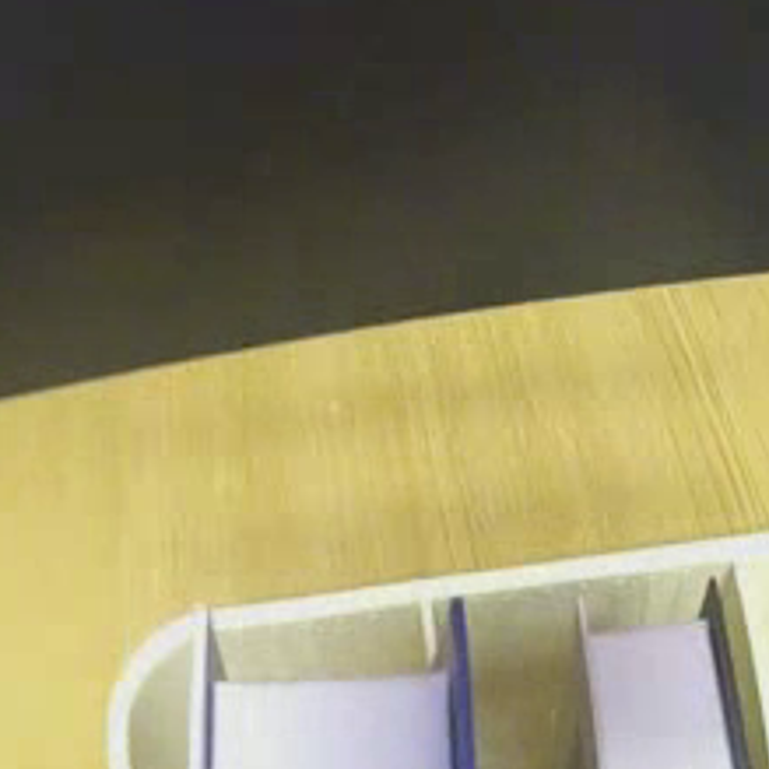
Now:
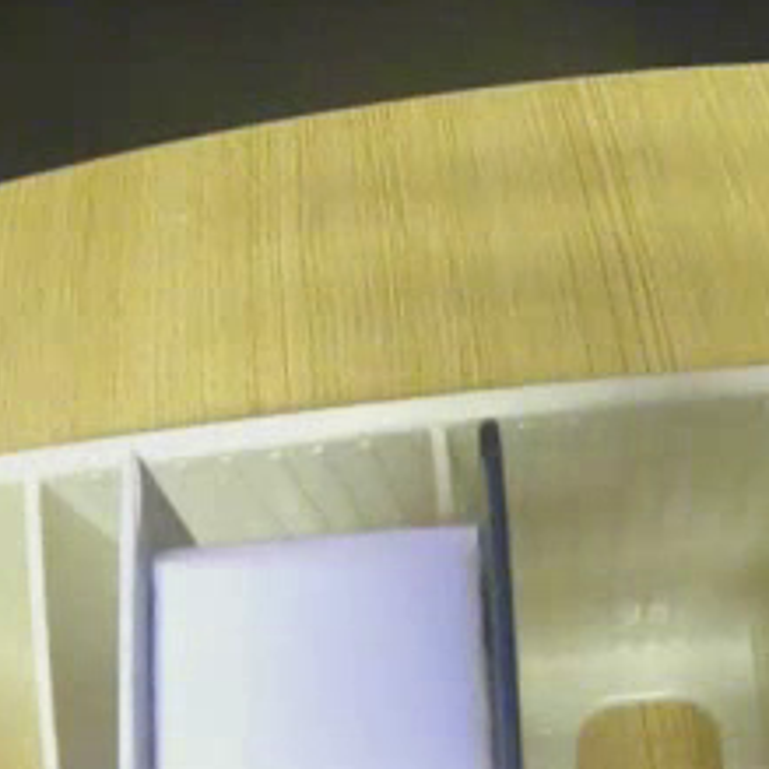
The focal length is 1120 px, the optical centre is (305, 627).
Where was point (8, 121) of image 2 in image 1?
[181, 310]
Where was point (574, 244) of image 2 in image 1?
[673, 428]
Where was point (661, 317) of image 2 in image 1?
[752, 488]
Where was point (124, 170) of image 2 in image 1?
[271, 360]
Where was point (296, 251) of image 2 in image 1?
[439, 436]
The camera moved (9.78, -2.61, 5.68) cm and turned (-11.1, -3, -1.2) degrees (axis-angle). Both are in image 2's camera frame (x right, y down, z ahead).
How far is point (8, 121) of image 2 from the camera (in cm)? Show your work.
Same point in image 1: (181, 310)
Lens distortion: too large to triangulate
Depth ≈ 42.4 cm
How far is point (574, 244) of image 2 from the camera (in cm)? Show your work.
Same point in image 1: (673, 428)
Lens distortion: too large to triangulate
Depth ≈ 41.0 cm
